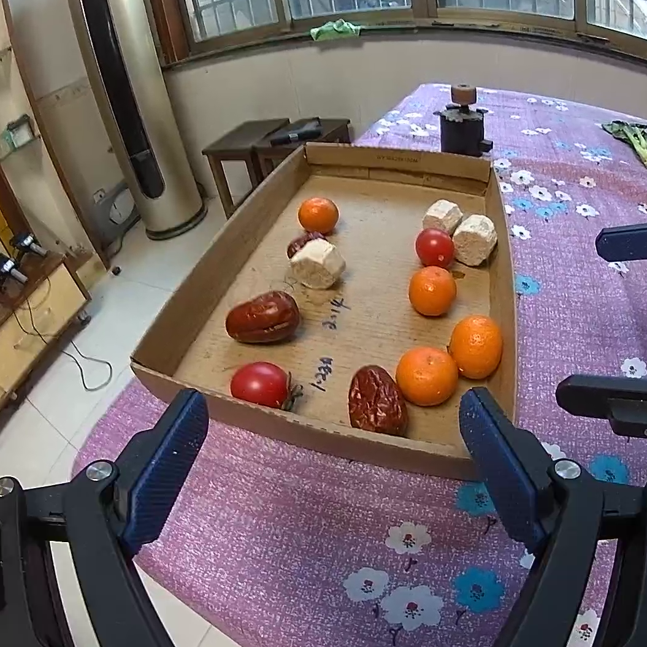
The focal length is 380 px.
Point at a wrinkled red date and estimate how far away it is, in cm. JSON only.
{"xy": [376, 404], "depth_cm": 17.8}
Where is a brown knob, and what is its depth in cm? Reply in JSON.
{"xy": [462, 94], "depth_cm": 40.2}
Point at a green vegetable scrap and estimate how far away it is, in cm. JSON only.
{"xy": [635, 135], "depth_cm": 44.0}
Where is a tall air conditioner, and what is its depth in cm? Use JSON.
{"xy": [107, 5], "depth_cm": 108.8}
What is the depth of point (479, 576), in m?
0.12
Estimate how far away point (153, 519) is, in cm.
6.7
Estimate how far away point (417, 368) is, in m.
0.19
